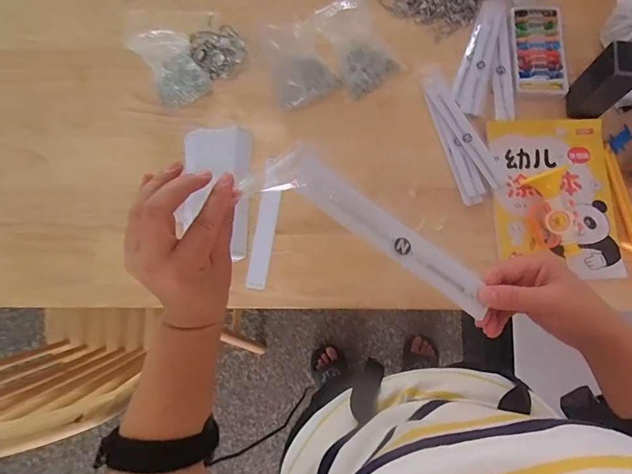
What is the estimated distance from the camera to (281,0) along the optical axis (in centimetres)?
70.5

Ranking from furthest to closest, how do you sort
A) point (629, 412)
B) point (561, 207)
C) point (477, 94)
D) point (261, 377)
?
point (261, 377), point (477, 94), point (561, 207), point (629, 412)

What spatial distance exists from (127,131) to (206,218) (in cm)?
47.0

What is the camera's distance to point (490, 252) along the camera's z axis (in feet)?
1.94

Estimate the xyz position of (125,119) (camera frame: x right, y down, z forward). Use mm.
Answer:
(-300, -188, 684)

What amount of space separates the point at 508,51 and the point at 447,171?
0.779 ft

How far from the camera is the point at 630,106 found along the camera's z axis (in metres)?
0.58

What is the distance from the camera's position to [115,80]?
69.4cm

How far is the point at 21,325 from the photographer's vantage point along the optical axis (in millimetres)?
1347

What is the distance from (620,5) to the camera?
55.9 cm

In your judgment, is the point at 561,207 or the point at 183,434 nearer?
the point at 183,434

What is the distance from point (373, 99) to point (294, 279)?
1.057 ft

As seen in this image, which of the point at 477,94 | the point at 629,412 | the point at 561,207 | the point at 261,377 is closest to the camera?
the point at 629,412

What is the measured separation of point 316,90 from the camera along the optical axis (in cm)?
64.9

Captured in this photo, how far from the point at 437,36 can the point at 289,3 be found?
0.854 feet

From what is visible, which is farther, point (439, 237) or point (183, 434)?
point (439, 237)

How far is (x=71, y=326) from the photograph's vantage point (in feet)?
3.04

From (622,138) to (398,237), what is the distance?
1.728 feet

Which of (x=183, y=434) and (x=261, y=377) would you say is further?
(x=261, y=377)

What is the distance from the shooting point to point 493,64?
0.64m

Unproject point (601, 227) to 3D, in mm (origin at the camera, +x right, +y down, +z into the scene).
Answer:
(436, -15, 565)

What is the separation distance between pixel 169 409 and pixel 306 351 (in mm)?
975

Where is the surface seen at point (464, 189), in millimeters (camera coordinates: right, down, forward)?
(235, -75, 606)
